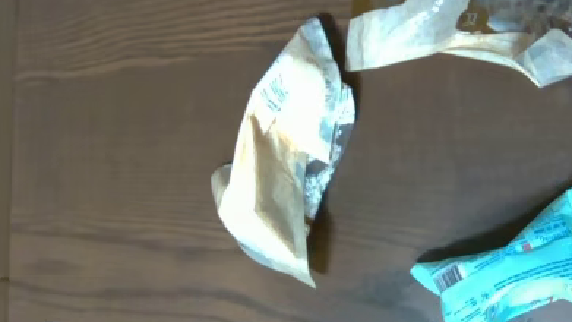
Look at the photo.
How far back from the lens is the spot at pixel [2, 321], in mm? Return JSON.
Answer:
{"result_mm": 608}
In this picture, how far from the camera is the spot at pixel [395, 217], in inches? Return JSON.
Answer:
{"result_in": 15.0}
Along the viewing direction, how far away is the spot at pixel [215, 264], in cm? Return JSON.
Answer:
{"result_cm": 46.1}
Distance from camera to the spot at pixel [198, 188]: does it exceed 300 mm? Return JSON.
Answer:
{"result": true}
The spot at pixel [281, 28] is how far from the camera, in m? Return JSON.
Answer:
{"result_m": 0.444}
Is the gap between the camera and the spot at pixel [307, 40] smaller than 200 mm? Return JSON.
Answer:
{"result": false}
